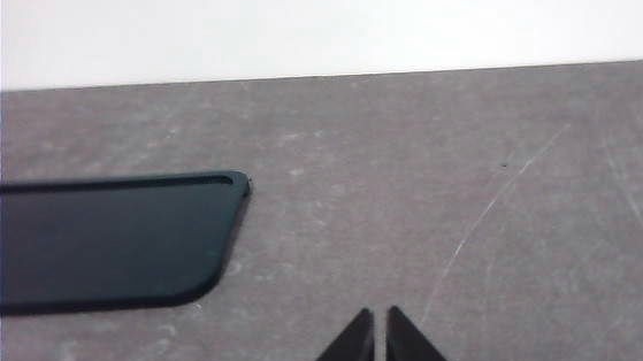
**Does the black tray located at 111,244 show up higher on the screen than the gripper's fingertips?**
yes

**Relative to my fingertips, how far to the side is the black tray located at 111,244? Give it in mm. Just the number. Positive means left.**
190

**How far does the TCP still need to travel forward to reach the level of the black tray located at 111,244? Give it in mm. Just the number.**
232

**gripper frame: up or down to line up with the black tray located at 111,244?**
down

